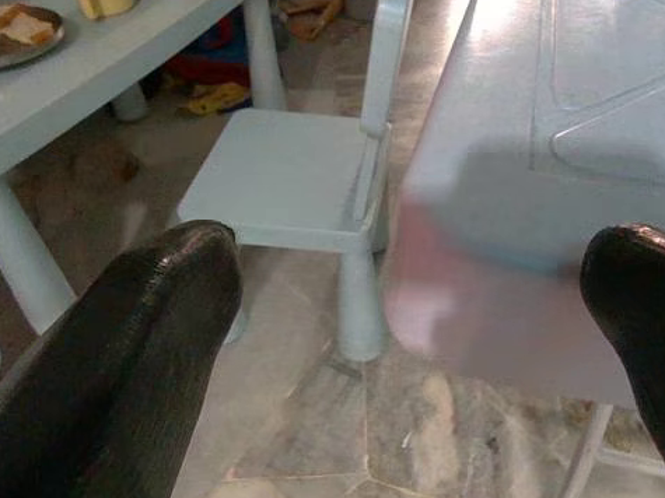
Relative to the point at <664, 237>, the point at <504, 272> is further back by 32mm.
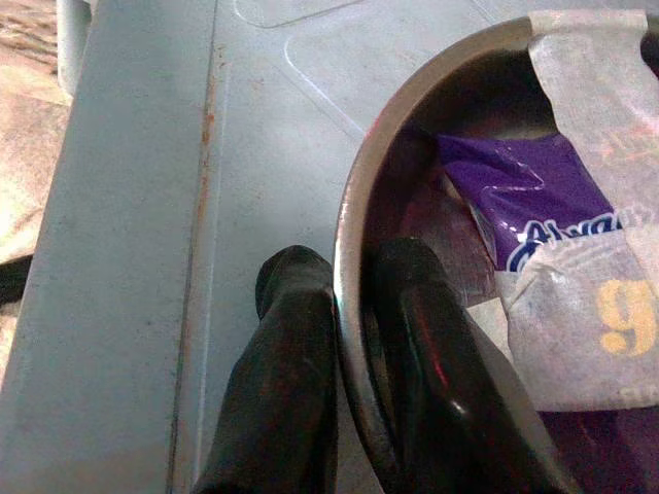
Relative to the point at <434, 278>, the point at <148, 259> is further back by 36mm.
